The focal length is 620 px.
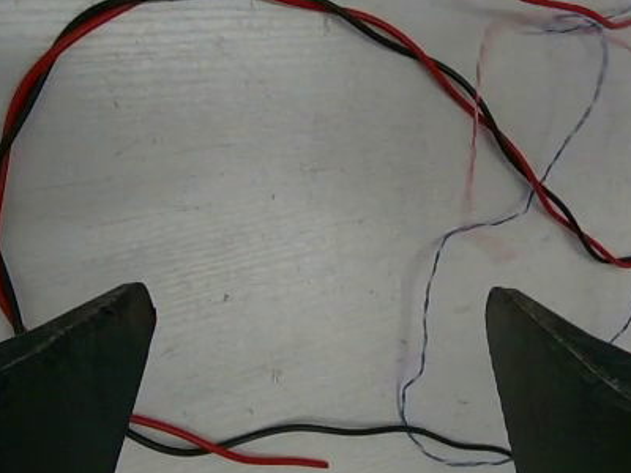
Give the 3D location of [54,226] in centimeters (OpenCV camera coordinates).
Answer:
(-9.4, -0.4, 22.5)

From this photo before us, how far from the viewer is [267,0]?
238mm

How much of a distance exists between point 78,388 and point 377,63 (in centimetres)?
19.4

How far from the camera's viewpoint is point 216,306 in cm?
25.8

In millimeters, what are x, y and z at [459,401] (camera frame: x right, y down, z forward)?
(77, 88, 327)

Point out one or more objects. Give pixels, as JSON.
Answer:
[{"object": "fine grey strand", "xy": [425, 325]}, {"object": "red cable", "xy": [27, 82]}]

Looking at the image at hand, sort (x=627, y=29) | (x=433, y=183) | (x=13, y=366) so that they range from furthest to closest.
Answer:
(x=627, y=29)
(x=433, y=183)
(x=13, y=366)

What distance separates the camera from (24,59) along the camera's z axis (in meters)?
0.21

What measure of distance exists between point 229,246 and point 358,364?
0.09 metres

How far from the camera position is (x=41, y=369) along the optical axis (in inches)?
3.97

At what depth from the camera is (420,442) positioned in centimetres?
32.2

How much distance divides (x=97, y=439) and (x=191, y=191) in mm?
134

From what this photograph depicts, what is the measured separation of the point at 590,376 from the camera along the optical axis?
0.09m

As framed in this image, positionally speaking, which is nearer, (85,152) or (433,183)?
(85,152)

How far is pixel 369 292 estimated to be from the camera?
288 millimetres

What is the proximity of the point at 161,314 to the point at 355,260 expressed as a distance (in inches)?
3.46

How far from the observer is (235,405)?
272 millimetres

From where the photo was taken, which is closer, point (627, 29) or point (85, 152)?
point (85, 152)
